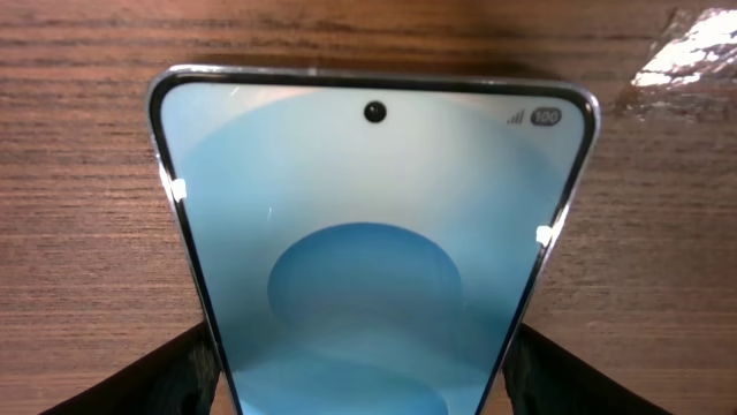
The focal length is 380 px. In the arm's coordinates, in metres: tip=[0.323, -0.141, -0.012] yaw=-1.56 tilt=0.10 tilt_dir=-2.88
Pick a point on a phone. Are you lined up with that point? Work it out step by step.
Phone: pixel (370, 189)
Where the gripper would land: (365, 340)
Gap right in the picture ≈ 0.001 m
Gap up in the picture ≈ 0.047 m
Picture right, in the arm's axes = (cos(yaw), sin(yaw)) = (cos(-1.56), sin(-1.56)) = (0.011, -1.000)
Picture up, in the arm's axes = (-sin(yaw), cos(yaw)) = (1.000, 0.011)
Move = gap right × picture right + gap up × picture up = 0.001 × (0.011, -1.000) + 0.047 × (1.000, 0.011) = (0.047, 0.000) m
New position = tip + move = (0.323, -0.141) + (0.047, 0.000) = (0.370, -0.141) m
Length of the move = √(0.047² + 0.000²) = 0.047 m
Lined up (within 0.02 m)? 0.047 ≥ 0.02, so no
